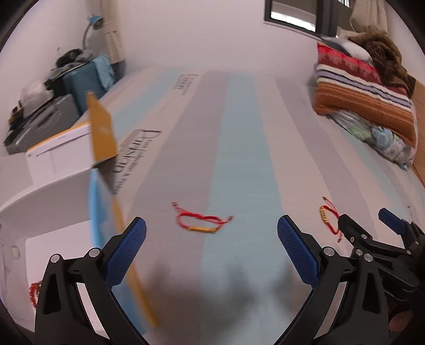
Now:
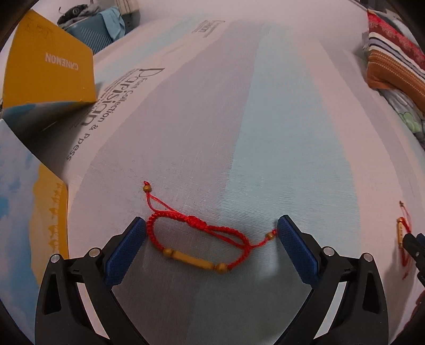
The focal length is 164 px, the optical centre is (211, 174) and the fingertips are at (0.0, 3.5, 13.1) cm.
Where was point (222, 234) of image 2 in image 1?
[209, 219]
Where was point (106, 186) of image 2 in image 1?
[150, 206]
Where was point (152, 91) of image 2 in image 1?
[159, 151]
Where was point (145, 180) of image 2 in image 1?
[172, 201]
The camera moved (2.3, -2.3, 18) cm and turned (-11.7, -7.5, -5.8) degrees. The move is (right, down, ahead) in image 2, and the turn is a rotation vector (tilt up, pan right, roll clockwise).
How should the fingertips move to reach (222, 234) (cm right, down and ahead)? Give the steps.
In image 1: (209, 219)
Lens distortion: small
With the camera's turn undone = (209, 219) rotated by (11.7, 7.5, 5.8) degrees = (228, 185)
Parallax in y = 185 - 234 = -49 px
Pixels from centre = 185 - 174 = 11 px
Depth = (focal length * move down - pixels from centre * move ahead) / parallax = (164 * (-2.3) - 11 * 18) / (-49) = (-377.2 - 198) / (-49) = -575.2 / (-49) = 11.7 cm
Right of the camera ~ 0.8 cm
Down from the camera ~ 4.5 cm
Offset = (right, down, depth) - fingertips = (0.8, 4.5, 11.7) - (0.0, 3.5, 13.1) = (0.8, 1.0, -1.4) cm
Would closing now pinch that exact spot? yes
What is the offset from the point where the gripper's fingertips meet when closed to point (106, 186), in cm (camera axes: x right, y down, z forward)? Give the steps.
In image 1: (150, 206)
Lens distortion: too large to triangulate
Depth ~ 13.6 cm
Right of the camera ~ -10.3 cm
Down from the camera ~ 1.2 cm
Offset = (right, down, depth) - fingertips = (-10.3, 1.2, 13.6) - (0.0, 3.5, 13.1) = (-10.3, -2.3, 0.5) cm
Would closing now pinch that exact spot? no
